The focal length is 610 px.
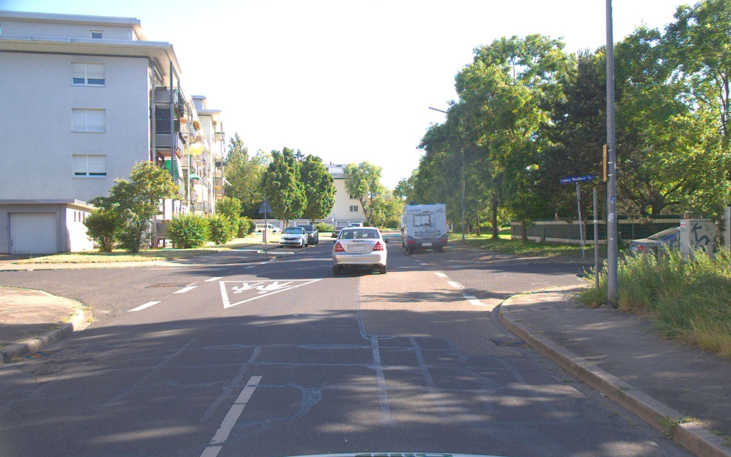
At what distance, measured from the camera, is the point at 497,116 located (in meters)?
31.9

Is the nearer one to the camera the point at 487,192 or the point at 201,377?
the point at 201,377

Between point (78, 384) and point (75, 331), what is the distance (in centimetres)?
411

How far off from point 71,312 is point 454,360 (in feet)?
25.7

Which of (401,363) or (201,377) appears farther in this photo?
(401,363)

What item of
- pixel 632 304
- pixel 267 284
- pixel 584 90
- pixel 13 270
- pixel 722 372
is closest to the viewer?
pixel 722 372

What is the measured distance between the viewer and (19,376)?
7164 millimetres

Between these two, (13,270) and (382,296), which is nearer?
(382,296)

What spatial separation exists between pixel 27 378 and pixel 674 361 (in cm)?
729

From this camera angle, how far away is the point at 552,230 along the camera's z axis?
38492 mm

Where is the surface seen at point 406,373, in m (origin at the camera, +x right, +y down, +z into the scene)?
(0.38, 1.54, 6.67)

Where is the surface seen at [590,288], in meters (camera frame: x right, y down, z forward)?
(4.30, 1.19, 12.10)

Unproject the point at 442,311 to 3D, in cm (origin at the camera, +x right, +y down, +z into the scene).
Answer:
(133, 154, 1145)

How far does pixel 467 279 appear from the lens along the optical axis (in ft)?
55.6

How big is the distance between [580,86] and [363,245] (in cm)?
1539

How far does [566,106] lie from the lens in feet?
95.6

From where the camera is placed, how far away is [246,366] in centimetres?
689

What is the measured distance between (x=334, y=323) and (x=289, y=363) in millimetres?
2883

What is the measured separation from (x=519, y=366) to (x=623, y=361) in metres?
1.15

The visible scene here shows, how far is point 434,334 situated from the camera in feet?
30.1

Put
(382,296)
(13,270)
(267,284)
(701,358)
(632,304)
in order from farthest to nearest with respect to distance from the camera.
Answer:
(13,270), (267,284), (382,296), (632,304), (701,358)

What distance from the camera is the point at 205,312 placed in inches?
445

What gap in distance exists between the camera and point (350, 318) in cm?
1036
